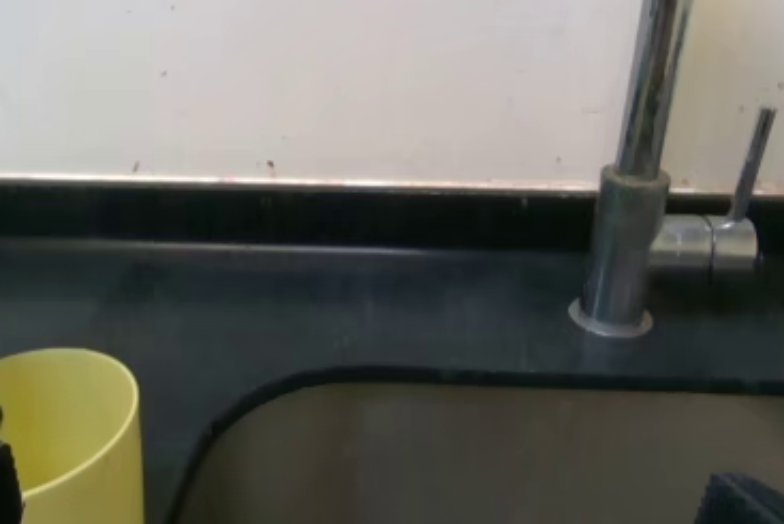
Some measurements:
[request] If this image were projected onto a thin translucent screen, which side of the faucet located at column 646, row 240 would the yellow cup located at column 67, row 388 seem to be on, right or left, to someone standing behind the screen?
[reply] right
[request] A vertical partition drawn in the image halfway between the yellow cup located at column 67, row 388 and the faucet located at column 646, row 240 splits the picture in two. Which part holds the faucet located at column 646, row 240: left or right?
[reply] right
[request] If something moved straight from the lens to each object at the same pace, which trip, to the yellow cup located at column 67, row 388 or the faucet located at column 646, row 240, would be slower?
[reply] the faucet
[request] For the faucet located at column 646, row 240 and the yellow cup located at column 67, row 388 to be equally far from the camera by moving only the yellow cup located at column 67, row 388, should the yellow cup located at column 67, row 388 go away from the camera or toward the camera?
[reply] away from the camera
